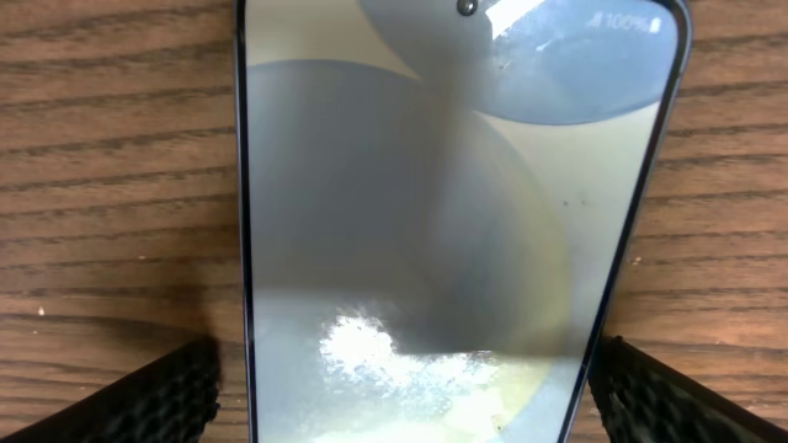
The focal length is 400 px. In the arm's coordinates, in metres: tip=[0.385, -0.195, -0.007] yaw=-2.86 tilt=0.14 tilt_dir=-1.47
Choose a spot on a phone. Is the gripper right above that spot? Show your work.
Phone: at (452, 121)
Spot straight below the gripper: (391, 363)
Offset right in the image ≈ 0.010 m
Offset up in the image ≈ 0.056 m
Image right, in the arm's axes = (cos(yaw), sin(yaw)) = (cos(-2.86), sin(-2.86)) = (-0.961, -0.278)
Image up, in the arm's axes = (-sin(yaw), cos(yaw)) = (0.278, -0.961)
Move = offset right · image right + offset up · image up = 0.010 · (-0.961, -0.278) + 0.056 · (0.278, -0.961) = (0.006, -0.057) m
Goal = tip + move = (0.385, -0.195) + (0.006, -0.057) = (0.391, -0.252) m
Length of the move = √(0.006² + (-0.057)²) = 0.057 m
Lined up (within 0.02 m)? 0.057 ≥ 0.02, so no
